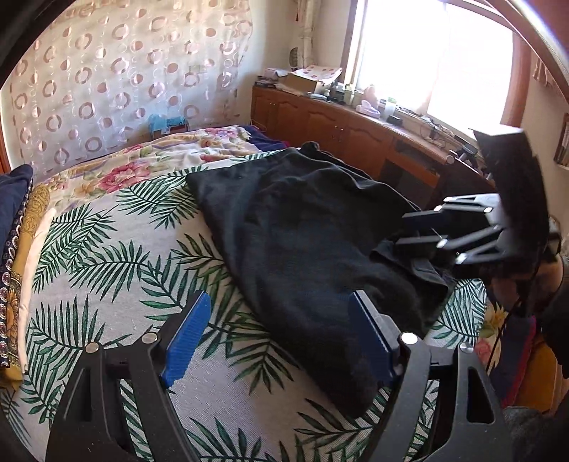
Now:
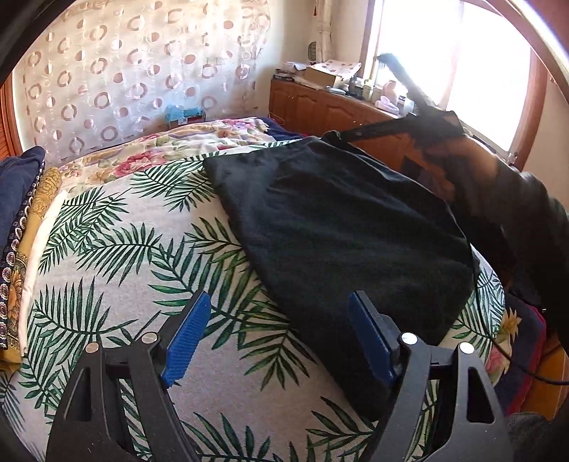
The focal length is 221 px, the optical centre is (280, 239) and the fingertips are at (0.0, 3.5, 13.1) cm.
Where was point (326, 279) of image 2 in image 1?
[307, 288]
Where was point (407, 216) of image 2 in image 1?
[383, 222]
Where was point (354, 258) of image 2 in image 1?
[334, 266]
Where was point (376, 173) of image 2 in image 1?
[352, 182]
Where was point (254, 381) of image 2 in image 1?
[242, 386]
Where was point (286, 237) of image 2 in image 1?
[268, 250]
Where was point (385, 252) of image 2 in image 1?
[363, 259]
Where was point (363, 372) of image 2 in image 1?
[346, 375]
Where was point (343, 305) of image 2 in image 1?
[322, 312]
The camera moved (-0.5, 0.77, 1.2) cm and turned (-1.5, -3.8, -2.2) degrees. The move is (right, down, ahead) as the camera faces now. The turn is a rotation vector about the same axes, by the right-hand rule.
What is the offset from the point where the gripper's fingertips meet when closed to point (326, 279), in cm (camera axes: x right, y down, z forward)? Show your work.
In image 1: (307, 288)
Lens distortion: small
Corrected for the turn = (307, 288) rotated by (1.5, 3.8, 2.2) degrees = (320, 284)
Parallax in x = 320 − 326 = -6 px, too small to triangulate
Estimated depth ≈ 18.5 cm
Right of the camera ≈ 4.0 cm
Down from the camera ≈ 3.4 cm
Offset = (right, down, depth) − fingertips = (4.0, 3.4, 18.5) − (0.0, 3.5, 13.1) = (4.0, -0.1, 5.4) cm
Between the fingers? no
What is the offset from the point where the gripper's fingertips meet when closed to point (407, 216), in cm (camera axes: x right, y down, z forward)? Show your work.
In image 1: (383, 222)
Lens distortion: too large to triangulate
Estimated depth ≈ 22.1 cm
Right of the camera ≈ 14.6 cm
Down from the camera ≈ -2.7 cm
Offset = (right, down, depth) − fingertips = (14.6, -2.7, 22.1) − (0.0, 3.5, 13.1) = (14.6, -6.2, 9.0) cm
Between the fingers? no
